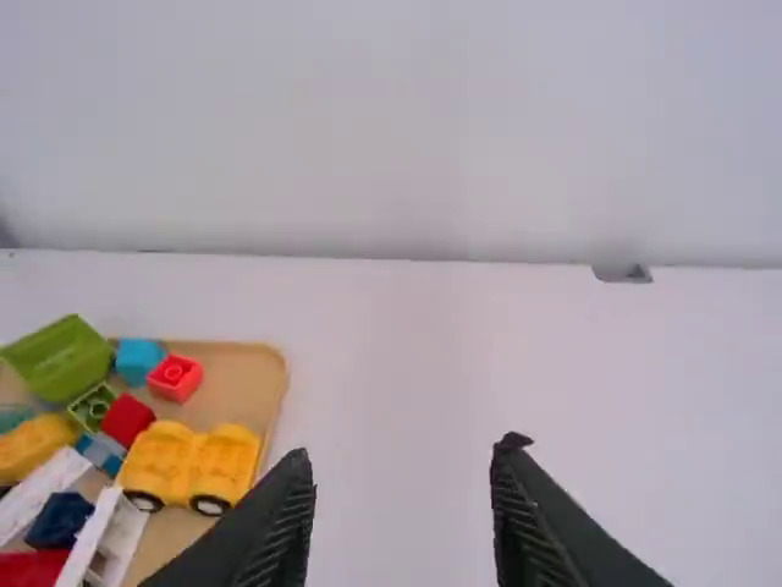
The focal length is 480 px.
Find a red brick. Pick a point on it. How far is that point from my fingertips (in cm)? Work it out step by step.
Where the fingertips would meet: at (403, 471), depth ~ 9.5 cm
Red brick: at (126, 417), depth ~ 36.9 cm
Forward = object depth - fingertip depth = 36.9 - 9.5 = 27.4 cm
Right of the fingertips ~ -21.5 cm
Down from the fingertips ~ 5.9 cm
Total distance = sqrt(forward**2 + right**2 + down**2) = sqrt(27.4**2 + (-21.5)**2 + 5.9**2) = 35.3 cm
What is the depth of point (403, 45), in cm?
43.8
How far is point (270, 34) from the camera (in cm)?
43.4
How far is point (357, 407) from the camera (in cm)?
41.5
